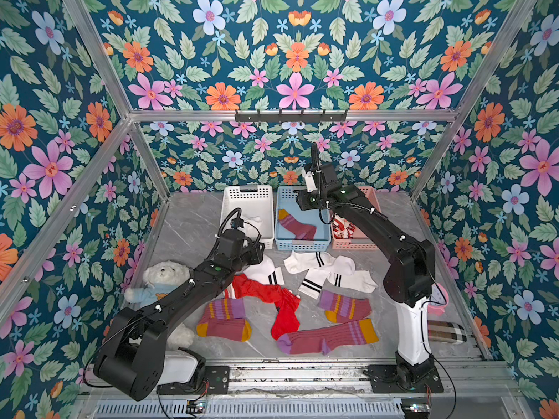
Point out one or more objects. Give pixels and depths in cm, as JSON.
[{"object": "white crew sock black stripes", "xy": [311, 285], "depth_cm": 93.6}, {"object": "plain red sock", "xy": [286, 321], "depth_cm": 85.5}, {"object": "white plastic basket", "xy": [253, 206], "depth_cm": 117.4}, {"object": "white sock black stripes", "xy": [265, 272], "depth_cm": 96.9}, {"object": "white teddy bear blue sweater", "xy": [159, 277], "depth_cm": 85.0}, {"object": "white sock black stripes", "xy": [298, 262], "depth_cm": 99.9}]
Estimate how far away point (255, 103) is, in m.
0.933
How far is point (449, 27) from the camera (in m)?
0.755
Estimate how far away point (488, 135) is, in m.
0.838
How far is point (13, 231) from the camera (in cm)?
56.2
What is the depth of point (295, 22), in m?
0.739
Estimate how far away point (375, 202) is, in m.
1.093
